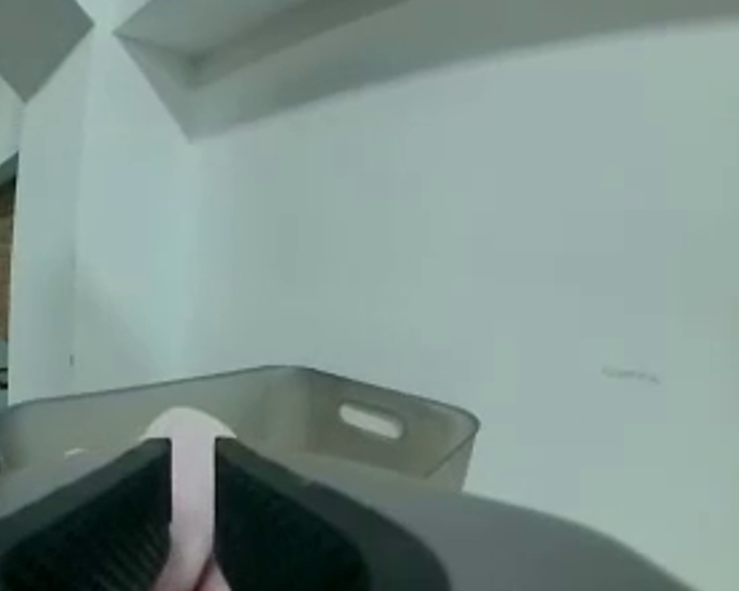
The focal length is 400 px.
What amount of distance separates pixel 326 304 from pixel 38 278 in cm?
47.6

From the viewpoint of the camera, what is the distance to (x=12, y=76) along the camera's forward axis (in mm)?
528

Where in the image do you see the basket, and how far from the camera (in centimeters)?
[396,428], 43.0 centimeters

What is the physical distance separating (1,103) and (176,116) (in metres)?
1.00

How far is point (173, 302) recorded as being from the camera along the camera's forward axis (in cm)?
57.9

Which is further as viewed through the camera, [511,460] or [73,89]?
[73,89]

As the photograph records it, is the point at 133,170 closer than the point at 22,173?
Yes

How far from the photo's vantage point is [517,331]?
396mm

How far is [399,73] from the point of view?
431mm

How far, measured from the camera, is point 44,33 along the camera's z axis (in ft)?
1.42

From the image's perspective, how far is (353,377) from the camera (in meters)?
0.47

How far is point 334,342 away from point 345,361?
2.5cm

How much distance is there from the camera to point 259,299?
53.4 cm

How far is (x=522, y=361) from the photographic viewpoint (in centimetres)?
39.3

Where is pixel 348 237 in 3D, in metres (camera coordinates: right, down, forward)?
(-0.023, -0.065, 0.473)

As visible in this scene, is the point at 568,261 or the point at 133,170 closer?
the point at 568,261

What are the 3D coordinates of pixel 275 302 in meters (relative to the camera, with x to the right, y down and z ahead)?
(-0.118, 0.010, 0.521)

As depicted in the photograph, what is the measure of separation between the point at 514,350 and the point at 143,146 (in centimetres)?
54.1
